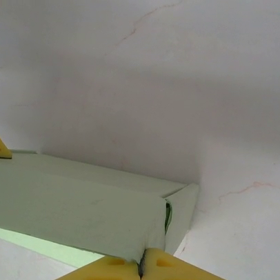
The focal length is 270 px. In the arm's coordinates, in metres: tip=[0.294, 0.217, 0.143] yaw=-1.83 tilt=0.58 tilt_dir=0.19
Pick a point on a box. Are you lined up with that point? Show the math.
Box: pixel (50, 198)
Where the gripper would land: (184, 218)
Error right in the picture: about -0.036 m
Error up in the picture: about 0.022 m
Picture right, in the arm's axes = (cos(yaw), sin(yaw)) = (cos(-1.83), sin(-1.83)) = (-0.256, -0.967)
Picture up, in the arm's axes = (-sin(yaw), cos(yaw)) = (0.967, -0.256)
Move = error right * picture right + error up * picture up = -0.036 * (-0.256, -0.967) + 0.022 * (0.967, -0.256) = (0.030, 0.029) m
Goal = tip + move = (0.294, 0.217) + (0.030, 0.029) = (0.324, 0.246) m
Length of the move = sqrt(0.030^2 + 0.029^2) = 0.042 m
Lined up (within 0.02 m)? 0.042 >= 0.02, so no
